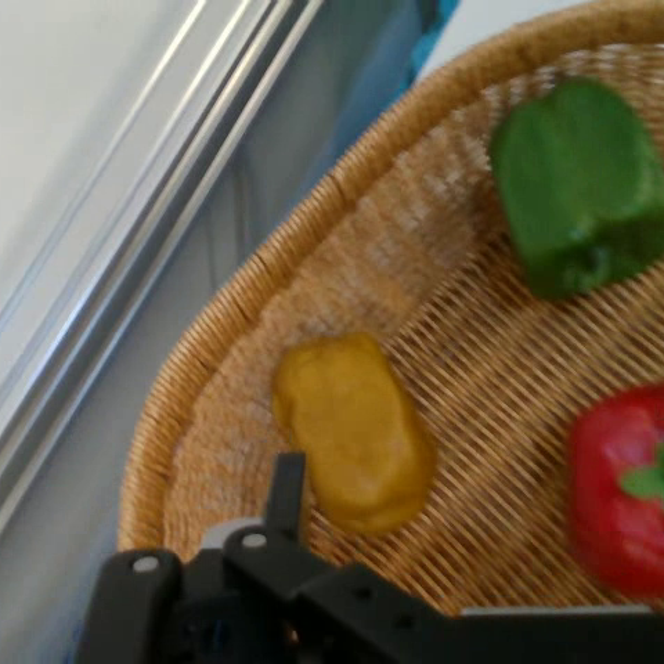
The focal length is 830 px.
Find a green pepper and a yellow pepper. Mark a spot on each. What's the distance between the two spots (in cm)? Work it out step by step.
Green pepper: pixel (587, 194), depth ≈ 32.4 cm
Yellow pepper: pixel (347, 414), depth ≈ 34.1 cm
Offset in the image plane ≈ 12.6 cm
Depth offset = 34.1 - 32.4 = 1.7 cm
Distance = sqrt(offset in the image plane^2 + depth offset^2) = sqrt(12.6^2 + 1.7^2) = 12.7 cm
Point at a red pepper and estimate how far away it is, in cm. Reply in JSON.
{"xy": [630, 441], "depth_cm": 29.1}
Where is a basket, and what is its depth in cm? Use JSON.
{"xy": [396, 249], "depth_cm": 38.9}
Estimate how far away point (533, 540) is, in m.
0.35
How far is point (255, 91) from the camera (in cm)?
57.3
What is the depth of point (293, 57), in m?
0.60
